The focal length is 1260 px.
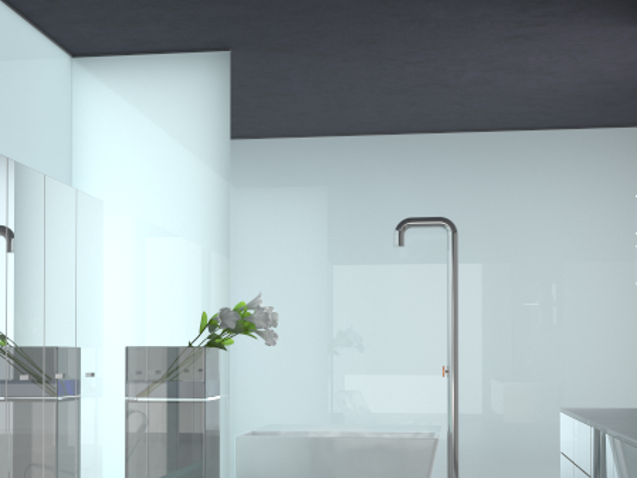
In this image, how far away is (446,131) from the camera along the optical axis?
13389mm

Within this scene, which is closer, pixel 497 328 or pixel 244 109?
pixel 244 109

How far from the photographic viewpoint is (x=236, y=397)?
1336 cm

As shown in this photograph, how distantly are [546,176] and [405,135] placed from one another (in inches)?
59.8

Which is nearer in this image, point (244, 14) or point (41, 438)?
point (41, 438)

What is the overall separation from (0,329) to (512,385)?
7.20 metres

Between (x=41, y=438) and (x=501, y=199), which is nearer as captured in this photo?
(x=41, y=438)

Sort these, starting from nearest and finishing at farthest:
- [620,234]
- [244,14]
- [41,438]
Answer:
[41,438] < [244,14] < [620,234]

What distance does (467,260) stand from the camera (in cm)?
1324

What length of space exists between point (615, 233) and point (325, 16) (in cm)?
536

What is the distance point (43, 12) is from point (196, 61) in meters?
1.49

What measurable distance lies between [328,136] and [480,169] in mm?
1625

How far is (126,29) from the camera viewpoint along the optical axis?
9.15 metres

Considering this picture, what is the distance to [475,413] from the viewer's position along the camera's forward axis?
1309 centimetres

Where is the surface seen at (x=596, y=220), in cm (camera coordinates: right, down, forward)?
(283, -18, 1315)

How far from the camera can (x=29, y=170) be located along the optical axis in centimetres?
761

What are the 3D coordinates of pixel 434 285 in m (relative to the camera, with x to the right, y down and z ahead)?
(1.21, 0.49, 13.26)

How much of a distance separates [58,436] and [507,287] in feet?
20.7

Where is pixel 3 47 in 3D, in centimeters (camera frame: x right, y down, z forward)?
(-210, -128, 836)

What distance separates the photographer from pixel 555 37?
9615 mm

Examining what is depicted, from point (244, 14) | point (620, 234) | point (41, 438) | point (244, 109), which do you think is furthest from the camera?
point (620, 234)

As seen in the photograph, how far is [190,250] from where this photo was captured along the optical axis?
31.7ft

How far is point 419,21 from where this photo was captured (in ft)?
29.9
